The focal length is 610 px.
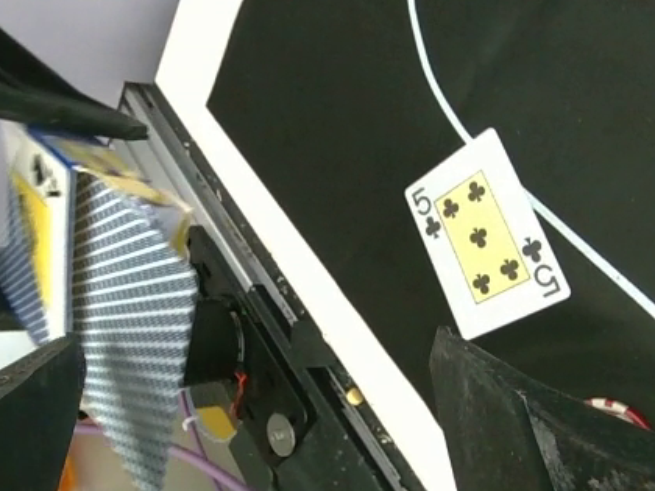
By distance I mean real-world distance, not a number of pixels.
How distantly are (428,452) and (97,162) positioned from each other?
254 millimetres

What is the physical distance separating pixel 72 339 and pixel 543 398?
0.333 feet

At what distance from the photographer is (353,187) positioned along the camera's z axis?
371 millimetres

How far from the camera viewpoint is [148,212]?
0.420ft

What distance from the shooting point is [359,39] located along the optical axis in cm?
36.3

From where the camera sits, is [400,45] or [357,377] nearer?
[400,45]

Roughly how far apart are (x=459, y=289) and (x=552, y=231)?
5.8cm

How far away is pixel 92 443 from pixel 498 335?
594 millimetres

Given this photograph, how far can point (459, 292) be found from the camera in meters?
0.317

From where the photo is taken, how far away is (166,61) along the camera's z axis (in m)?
0.540

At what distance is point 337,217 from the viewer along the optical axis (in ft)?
1.257

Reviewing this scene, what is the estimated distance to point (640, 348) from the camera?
0.829 ft

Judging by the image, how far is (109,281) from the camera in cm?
14.0

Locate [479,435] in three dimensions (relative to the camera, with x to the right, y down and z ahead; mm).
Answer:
(28, 36, 116)

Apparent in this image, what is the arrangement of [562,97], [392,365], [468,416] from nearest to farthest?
[468,416]
[562,97]
[392,365]

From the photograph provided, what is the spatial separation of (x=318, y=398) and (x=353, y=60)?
216 mm

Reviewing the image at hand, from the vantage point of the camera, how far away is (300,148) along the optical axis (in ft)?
1.335

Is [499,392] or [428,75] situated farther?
[428,75]

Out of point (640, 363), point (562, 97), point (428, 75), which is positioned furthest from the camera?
point (428, 75)

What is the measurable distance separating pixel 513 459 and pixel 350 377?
0.296 meters

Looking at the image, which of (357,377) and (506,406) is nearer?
(506,406)

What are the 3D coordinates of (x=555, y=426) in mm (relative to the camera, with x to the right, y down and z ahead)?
(33, 26, 90)

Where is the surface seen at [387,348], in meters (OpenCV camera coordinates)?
(0.034, 0.059, 0.355)
